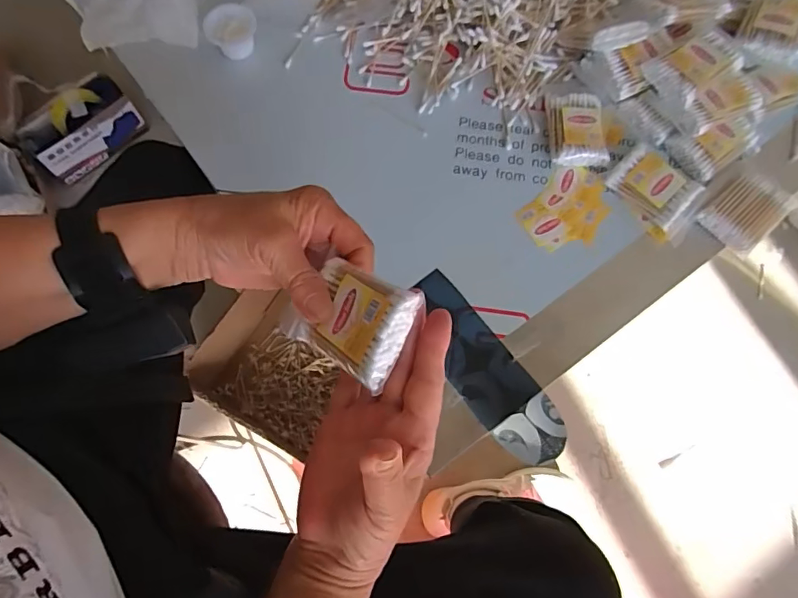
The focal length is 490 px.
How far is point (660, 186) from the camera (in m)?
0.464
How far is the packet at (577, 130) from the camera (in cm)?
49.2
